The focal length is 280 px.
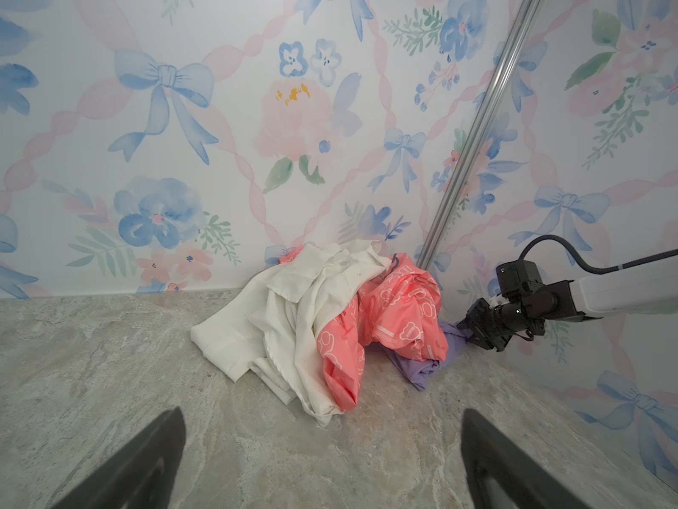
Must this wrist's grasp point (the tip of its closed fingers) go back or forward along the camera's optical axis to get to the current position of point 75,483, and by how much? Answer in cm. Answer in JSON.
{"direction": "forward", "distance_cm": 17.3}

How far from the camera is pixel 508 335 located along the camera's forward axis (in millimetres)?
647

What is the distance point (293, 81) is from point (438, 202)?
23.08 inches

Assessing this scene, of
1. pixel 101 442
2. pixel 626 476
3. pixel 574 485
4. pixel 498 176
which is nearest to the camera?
pixel 101 442

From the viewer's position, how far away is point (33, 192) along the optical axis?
16.29 inches

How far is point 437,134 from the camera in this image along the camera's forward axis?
0.826m

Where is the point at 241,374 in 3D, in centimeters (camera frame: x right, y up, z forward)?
(-15.6, -17.7, 43.7)

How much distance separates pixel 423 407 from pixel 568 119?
2.321 feet

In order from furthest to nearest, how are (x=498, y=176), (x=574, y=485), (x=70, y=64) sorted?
(x=498, y=176) > (x=574, y=485) > (x=70, y=64)

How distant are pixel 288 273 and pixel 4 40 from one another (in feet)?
1.608

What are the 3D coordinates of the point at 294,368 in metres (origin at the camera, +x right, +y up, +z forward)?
(-0.070, -0.164, 0.430)

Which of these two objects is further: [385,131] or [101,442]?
[385,131]

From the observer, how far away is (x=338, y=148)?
0.680 meters

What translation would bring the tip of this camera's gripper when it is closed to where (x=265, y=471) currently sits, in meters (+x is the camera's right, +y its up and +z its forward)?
(-0.083, -0.194, 0.243)

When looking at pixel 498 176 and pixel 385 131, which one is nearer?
pixel 385 131

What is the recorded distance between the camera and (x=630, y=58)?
0.639 meters

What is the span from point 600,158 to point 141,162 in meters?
0.938

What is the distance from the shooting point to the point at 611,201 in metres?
0.653

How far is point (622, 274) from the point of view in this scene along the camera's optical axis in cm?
45.4

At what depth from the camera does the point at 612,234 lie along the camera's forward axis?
2.132 ft

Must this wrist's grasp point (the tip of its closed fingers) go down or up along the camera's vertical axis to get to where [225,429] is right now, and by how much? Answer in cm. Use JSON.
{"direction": "down", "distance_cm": 16.3}

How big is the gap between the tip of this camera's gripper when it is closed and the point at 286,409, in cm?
37.1

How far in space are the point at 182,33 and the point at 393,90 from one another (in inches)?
17.85

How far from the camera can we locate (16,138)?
1.259ft

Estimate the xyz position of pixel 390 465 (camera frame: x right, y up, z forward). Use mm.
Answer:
(71, -274, 395)

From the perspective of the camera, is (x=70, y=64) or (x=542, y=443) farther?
(x=542, y=443)

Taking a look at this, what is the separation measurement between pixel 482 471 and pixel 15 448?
0.448m
